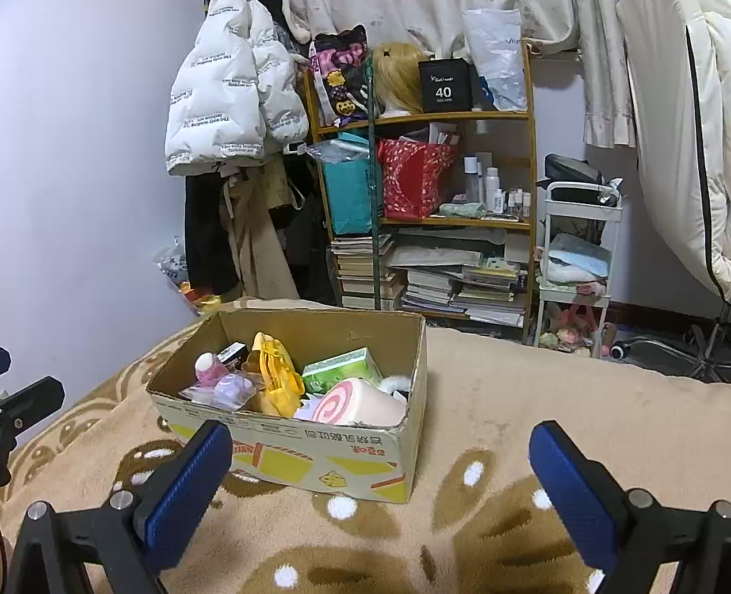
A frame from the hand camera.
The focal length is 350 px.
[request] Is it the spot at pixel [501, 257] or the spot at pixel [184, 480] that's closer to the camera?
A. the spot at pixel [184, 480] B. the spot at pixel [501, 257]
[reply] A.
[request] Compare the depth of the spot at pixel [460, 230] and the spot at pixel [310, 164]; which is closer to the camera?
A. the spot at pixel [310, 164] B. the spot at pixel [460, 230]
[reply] B.
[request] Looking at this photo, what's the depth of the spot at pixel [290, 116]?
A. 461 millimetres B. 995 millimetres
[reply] B.
